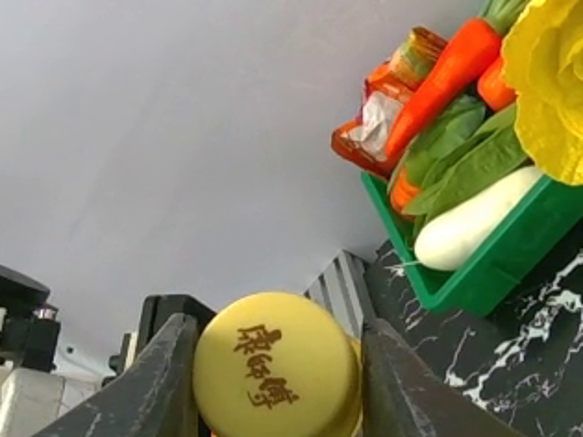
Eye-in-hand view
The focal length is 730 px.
Q: What distance separates point (291, 89) from point (223, 334), in centimeters? Reply in plain English.
A: That's roughly 62.9 centimeters.
Q: What distance separates point (282, 15) from point (178, 158), in centimeters? Reply in plain English.
A: That's roughly 18.5 centimeters.
Q: What distance separates point (352, 360) from point (235, 121), in centimeters? Reply in plain English.
A: That's roughly 63.8 centimeters.
